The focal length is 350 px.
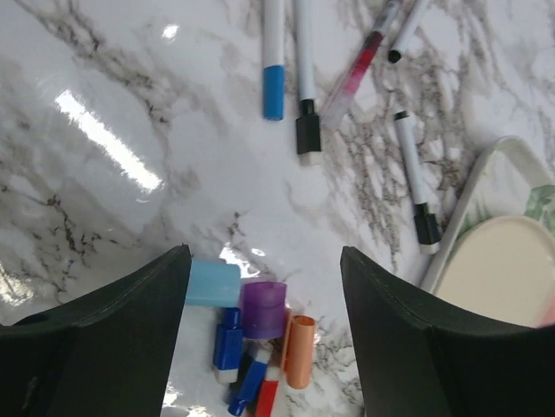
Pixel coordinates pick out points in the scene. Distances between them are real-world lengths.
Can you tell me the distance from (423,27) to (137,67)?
0.733 feet

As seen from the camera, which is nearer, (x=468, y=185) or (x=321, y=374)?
(x=321, y=374)

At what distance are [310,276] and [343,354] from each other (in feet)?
0.21

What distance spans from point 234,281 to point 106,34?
0.14m

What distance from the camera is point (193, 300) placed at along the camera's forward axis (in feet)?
0.59

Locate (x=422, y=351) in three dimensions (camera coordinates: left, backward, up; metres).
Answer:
(-0.027, -0.065, -0.027)

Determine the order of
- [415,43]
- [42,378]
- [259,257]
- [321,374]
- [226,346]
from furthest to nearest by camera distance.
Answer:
1. [415,43]
2. [321,374]
3. [259,257]
4. [226,346]
5. [42,378]

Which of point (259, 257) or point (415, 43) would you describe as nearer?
point (259, 257)

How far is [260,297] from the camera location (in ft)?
0.65

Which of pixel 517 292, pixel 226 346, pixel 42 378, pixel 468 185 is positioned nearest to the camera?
pixel 42 378

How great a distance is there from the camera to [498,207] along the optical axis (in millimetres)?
321

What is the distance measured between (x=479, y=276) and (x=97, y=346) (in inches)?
12.03

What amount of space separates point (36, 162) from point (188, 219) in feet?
0.25

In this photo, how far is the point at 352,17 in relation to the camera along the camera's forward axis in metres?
0.24

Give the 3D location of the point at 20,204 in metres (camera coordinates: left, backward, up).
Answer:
(0.116, -0.158, 0.002)

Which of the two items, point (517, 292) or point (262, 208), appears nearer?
point (262, 208)

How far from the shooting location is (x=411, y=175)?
265 millimetres

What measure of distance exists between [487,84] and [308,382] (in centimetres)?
30.1

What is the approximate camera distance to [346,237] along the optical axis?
244 mm

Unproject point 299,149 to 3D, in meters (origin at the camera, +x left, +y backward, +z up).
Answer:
(-0.014, -0.221, 0.037)

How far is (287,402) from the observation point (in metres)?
0.23

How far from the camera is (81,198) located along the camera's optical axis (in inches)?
6.64

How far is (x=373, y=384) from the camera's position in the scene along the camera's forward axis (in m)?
0.10
